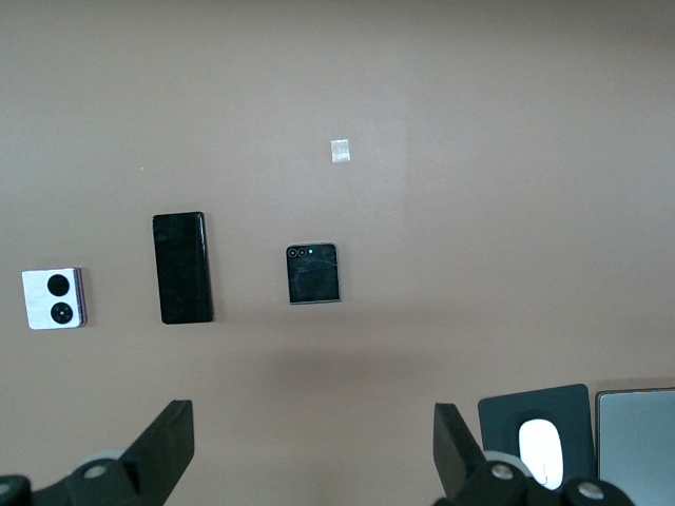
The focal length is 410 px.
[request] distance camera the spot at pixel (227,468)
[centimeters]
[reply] 61.4 centimeters.
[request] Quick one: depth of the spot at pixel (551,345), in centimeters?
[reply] 58.9 centimeters.
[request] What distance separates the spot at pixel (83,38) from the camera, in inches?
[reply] 21.9 inches.
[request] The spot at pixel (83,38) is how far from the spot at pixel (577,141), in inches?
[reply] 27.3 inches.
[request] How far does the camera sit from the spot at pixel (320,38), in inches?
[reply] 21.7 inches.
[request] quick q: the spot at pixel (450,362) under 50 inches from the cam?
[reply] Yes.
